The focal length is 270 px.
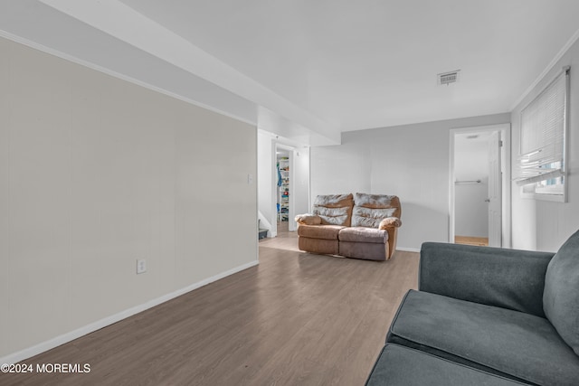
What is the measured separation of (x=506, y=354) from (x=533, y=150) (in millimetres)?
2931

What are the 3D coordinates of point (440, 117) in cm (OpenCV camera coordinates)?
(247, -123, 440)

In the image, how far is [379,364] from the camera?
99cm

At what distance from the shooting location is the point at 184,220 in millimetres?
2844

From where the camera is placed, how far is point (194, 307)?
2.47m

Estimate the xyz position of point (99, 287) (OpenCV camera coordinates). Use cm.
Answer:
(-149, 75, 212)

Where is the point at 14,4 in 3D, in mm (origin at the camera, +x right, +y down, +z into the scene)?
(-1423, -976, 1393)

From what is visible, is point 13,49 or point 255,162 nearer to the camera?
point 13,49

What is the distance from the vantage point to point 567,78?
2.16 metres

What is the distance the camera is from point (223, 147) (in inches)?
132

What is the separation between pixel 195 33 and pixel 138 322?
2321 millimetres

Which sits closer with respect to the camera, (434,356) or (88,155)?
(434,356)

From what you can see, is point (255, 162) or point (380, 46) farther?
point (255, 162)

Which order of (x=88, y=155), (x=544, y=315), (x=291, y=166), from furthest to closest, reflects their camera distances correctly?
1. (x=291, y=166)
2. (x=88, y=155)
3. (x=544, y=315)

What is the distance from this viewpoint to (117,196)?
88.2 inches

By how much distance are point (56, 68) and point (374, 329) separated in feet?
9.85

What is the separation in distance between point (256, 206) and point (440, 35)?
113 inches

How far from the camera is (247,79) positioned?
271cm

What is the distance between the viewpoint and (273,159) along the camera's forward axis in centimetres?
621

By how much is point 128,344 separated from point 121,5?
225 centimetres

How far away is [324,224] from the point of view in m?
4.88

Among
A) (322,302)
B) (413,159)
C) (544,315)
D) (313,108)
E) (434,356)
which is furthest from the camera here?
(413,159)

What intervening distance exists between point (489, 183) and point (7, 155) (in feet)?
18.8
